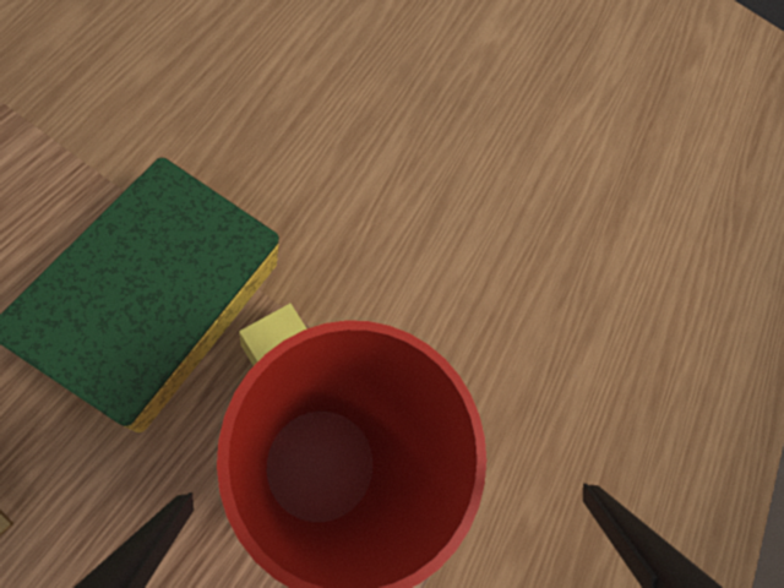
**Question:** Am I, at my fingertips, closer than 200mm to the cup? True or false?
**Answer:** true

**Question:** How far must I push the gripper forward so the fingertips line up with the block at (270,332)? No need to be exact.
**Answer:** 109mm

**Question:** Please give the three-axis offset from the jaws to the spot at pixel (175,31). No need to be exact.
**Answer:** left 119mm, up 174mm, forward 203mm

**Question:** In this camera frame, is the block at (270,332) above or below where the gripper is pointing, i.e. should it move up or down?
**Answer:** up

**Question:** What side-to-side motion aligns the claw with the block at (270,332)? No need to be exact.
**Answer:** left 51mm

**Question:** Estimate the left/right move needed to align the gripper with the sponge at (141,294). No need to be exact.
**Answer:** left 102mm

**Question:** Up-down offset from the TCP line to the sponge at (141,294), per the wrist camera? No need to be exact.
**Answer:** up 38mm

